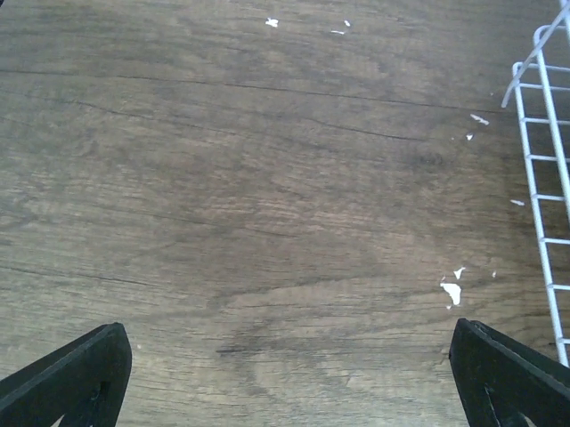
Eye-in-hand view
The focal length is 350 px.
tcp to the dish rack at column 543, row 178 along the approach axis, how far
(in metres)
0.173 metres
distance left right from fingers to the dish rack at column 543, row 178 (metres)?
0.189 metres to the right
